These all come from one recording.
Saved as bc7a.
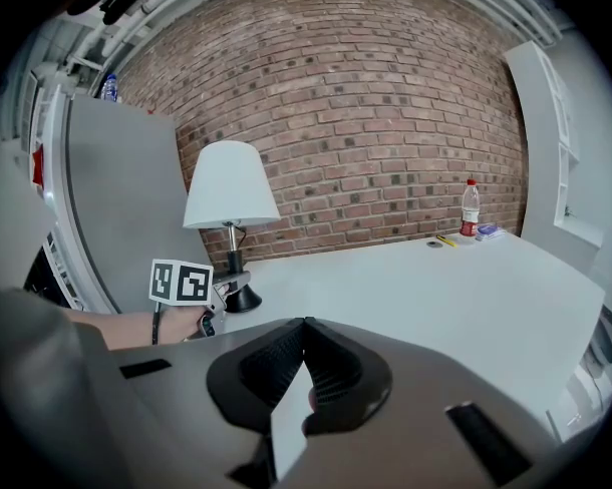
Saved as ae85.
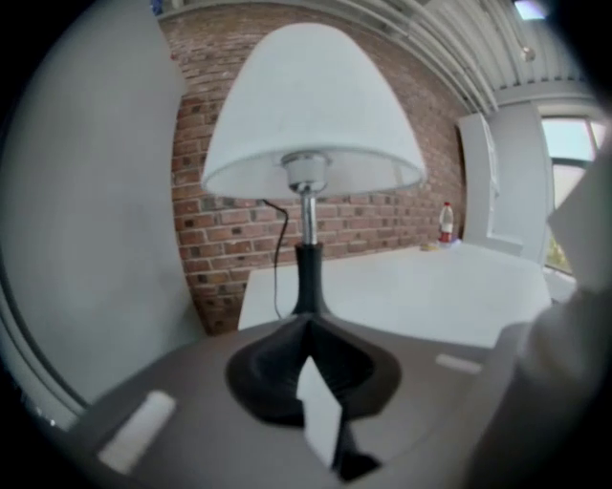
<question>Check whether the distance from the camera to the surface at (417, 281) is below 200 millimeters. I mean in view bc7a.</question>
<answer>No</answer>
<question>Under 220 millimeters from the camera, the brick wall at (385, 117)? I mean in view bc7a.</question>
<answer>No</answer>
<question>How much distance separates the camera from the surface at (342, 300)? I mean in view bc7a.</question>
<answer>328 millimeters</answer>
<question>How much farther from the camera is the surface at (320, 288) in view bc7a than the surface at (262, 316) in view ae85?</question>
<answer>150 millimeters</answer>
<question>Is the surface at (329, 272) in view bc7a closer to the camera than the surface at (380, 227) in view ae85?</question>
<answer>Yes</answer>
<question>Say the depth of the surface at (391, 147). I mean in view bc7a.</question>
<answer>504 millimeters</answer>
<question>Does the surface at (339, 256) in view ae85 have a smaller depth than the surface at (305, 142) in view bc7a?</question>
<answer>No</answer>
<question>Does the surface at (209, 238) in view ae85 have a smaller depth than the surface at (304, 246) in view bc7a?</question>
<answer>Yes</answer>
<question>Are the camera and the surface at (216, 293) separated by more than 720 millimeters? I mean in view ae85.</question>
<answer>No</answer>
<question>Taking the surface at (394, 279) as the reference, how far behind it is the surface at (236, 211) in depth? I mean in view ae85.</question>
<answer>155 millimeters</answer>
